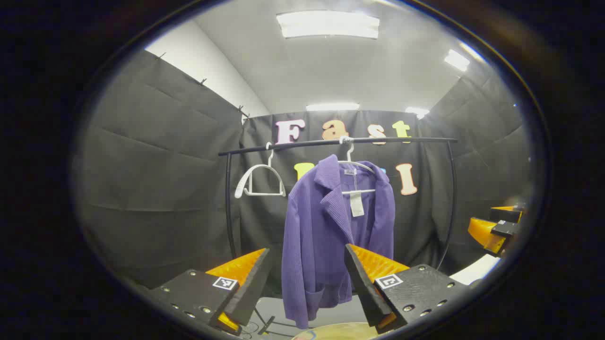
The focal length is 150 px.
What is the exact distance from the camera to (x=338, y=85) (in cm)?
231.9

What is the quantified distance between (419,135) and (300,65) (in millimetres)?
2180

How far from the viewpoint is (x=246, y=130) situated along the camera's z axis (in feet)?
4.66

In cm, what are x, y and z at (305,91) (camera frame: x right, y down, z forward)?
(7.6, -181.5, 259.2)

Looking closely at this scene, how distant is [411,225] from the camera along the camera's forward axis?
85.6 centimetres

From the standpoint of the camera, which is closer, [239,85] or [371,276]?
[371,276]

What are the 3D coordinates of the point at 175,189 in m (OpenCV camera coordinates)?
(-0.761, 0.112, 0.671)

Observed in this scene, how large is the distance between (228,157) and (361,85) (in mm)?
2772

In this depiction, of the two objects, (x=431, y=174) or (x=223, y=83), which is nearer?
(x=431, y=174)

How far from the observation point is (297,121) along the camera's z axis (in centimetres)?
136.0

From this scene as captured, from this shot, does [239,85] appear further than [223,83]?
Yes

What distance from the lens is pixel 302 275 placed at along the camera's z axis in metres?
0.30

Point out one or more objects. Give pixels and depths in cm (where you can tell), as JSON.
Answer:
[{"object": "empty white hanger", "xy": [259, 182]}, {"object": "pale hamper", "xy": [331, 332]}, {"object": "black rail", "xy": [338, 141], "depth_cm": 46.5}, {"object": "purple jacket", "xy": [326, 236], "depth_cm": 35.1}]

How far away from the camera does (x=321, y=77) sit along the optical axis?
218.3cm

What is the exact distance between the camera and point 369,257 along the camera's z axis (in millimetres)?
106

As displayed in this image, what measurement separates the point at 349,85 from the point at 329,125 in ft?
5.78

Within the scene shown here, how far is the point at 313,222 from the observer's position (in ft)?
1.15

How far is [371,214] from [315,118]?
115.5 centimetres
